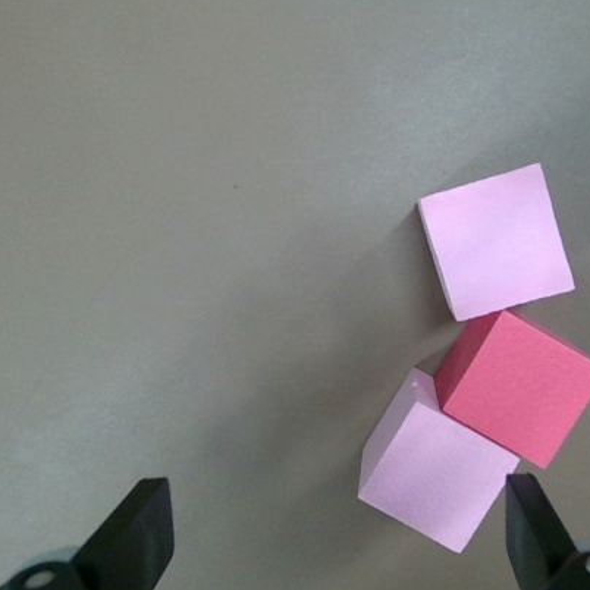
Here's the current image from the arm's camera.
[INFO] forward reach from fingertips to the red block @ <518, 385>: 11 centimetres
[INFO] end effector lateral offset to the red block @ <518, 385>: right by 8 centimetres
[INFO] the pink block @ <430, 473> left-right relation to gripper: right
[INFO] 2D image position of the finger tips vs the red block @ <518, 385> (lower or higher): lower
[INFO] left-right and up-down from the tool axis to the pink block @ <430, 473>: right by 4 centimetres, down by 5 centimetres
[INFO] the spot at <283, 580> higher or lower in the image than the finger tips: lower
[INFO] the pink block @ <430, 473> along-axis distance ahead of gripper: 11 centimetres
